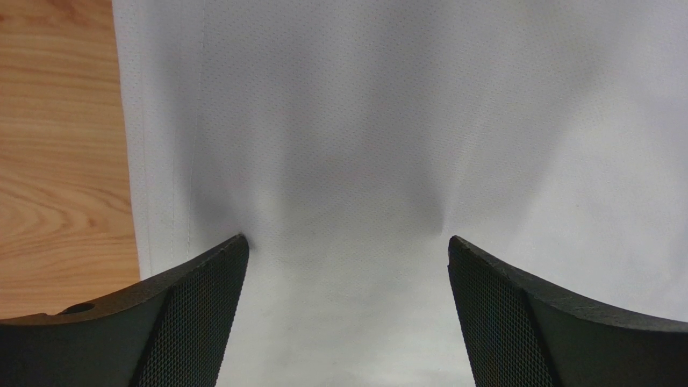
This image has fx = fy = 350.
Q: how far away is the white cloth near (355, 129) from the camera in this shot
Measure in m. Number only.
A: 0.131
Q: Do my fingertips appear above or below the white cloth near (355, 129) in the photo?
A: below
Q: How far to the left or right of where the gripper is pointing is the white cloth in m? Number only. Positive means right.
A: +0.003
